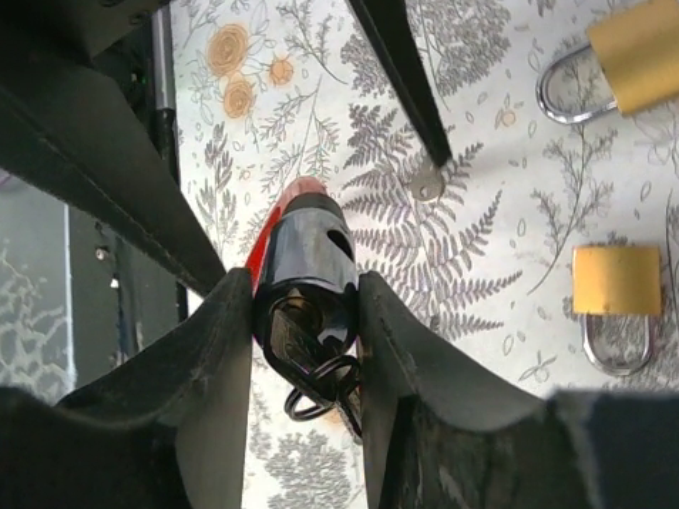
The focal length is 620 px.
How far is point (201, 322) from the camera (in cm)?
10.6
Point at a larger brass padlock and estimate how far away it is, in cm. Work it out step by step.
Position in the image: (645, 49)
Edges: (596, 24), (636, 111)
Apparent size = √((636 − 596)² + (111 − 24)²) = 96 px
Real size ≈ 4.6 cm
Distance = focal length × real size / apparent size = 620 × 4.6 / 96 = 29.7 cm
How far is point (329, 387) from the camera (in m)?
0.13
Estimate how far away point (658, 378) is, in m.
0.27
